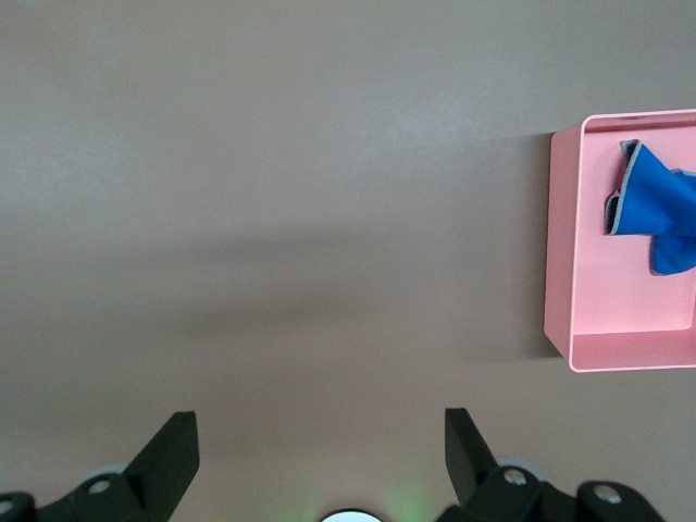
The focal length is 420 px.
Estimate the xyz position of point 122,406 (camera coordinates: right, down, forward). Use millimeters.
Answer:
(-375, 236, 686)

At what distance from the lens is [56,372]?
2.219ft

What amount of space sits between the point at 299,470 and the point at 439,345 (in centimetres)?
31.8

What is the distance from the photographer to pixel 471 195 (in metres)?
0.600

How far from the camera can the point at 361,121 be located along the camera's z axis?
0.583 m

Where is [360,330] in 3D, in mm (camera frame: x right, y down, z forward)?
(15, 103, 647)

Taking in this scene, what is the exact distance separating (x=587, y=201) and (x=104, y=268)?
0.723m

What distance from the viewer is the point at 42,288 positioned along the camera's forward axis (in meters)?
0.647

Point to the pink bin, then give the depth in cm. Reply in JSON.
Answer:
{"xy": [561, 272], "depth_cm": 55.9}

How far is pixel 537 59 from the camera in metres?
0.561

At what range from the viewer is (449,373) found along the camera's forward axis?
658mm

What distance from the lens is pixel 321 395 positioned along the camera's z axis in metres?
0.672

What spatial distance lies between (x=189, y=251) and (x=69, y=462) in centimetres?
43.8

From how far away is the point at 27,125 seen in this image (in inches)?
23.50

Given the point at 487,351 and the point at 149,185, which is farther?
the point at 487,351

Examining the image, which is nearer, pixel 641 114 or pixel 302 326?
pixel 641 114

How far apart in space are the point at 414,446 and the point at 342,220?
389mm

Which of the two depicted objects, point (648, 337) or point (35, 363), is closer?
point (648, 337)
